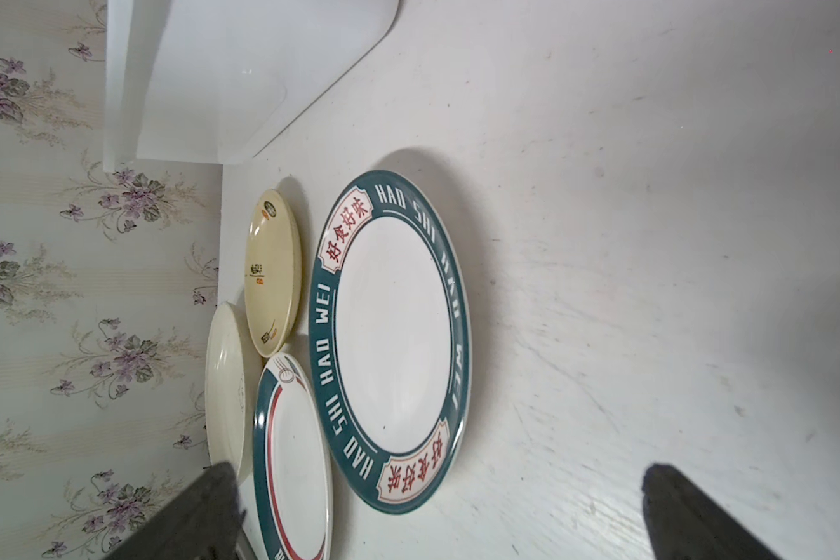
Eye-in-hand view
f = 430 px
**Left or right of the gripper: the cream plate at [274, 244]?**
left

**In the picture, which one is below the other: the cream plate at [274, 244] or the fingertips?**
the fingertips

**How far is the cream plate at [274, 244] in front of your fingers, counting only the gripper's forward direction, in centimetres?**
32.9 centimetres

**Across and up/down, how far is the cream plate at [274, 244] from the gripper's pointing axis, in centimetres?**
left by 16.6 centimetres, down by 10.9 centimetres

